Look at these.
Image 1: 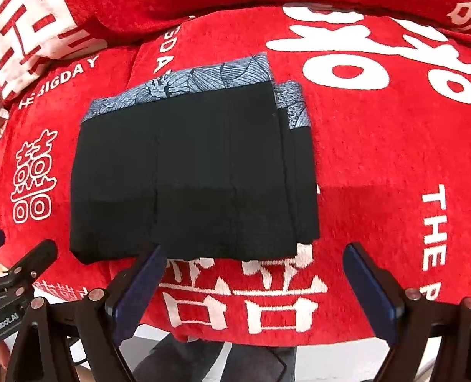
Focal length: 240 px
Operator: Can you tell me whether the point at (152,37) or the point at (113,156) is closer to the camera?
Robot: The point at (113,156)
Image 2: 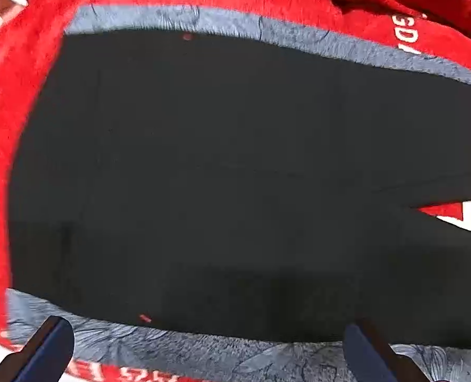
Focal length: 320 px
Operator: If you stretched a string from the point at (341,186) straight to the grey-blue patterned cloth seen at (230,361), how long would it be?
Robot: 16.6 centimeters
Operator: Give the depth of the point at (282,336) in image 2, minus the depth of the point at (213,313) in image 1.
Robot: -4.0 centimeters
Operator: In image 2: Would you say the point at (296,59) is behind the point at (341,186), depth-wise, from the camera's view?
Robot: Yep
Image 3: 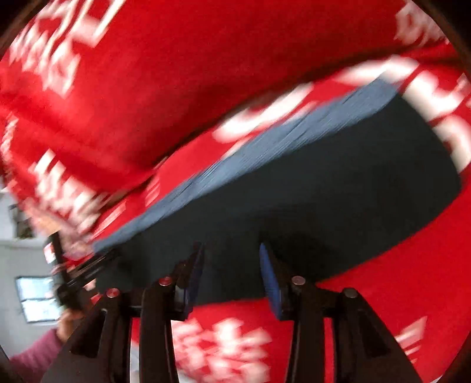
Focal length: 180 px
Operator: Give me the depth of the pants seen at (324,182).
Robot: 14.8 centimeters
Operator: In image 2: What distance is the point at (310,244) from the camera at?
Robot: 24.4 centimeters
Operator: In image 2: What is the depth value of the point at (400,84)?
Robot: 30.4 centimeters
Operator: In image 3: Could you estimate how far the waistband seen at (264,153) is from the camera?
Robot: 18.9 centimeters
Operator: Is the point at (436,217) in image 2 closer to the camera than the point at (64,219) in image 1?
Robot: Yep
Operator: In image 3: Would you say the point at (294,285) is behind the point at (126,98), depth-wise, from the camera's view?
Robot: Nope
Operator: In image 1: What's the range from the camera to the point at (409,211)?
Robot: 22.4 centimeters
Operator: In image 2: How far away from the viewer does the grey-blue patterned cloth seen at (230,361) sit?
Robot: 22.8 centimeters
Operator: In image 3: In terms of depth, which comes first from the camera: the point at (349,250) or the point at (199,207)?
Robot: The point at (349,250)
